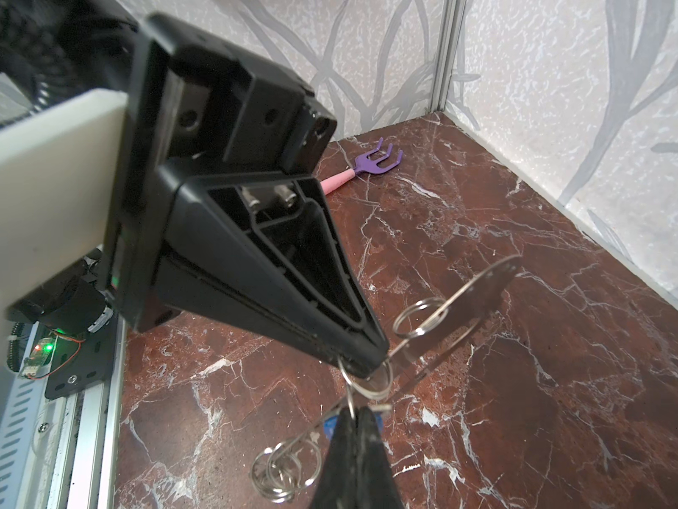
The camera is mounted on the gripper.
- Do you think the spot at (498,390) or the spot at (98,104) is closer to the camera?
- the spot at (98,104)
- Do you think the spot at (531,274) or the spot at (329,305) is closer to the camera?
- the spot at (329,305)
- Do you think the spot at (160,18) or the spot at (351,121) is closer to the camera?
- the spot at (160,18)
